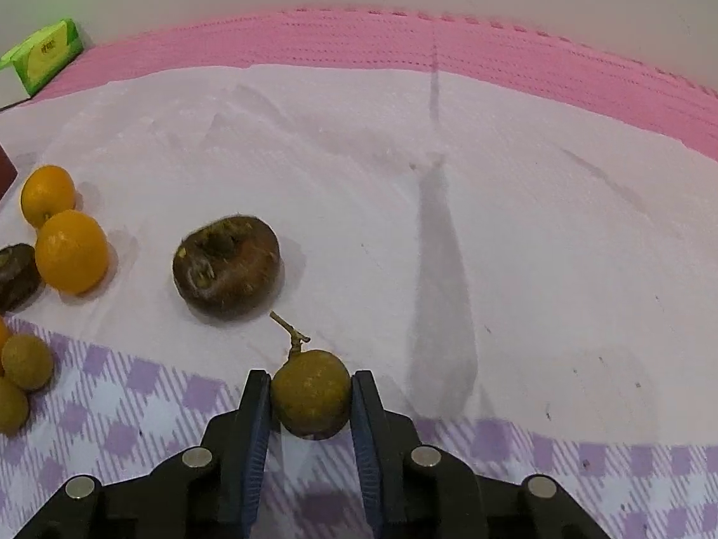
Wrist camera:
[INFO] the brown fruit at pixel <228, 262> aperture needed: 4.1 cm
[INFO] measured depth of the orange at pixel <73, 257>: 14.7 cm
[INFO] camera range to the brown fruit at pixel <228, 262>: 13.7 cm
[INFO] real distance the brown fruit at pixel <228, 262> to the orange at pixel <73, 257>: 7.4 cm
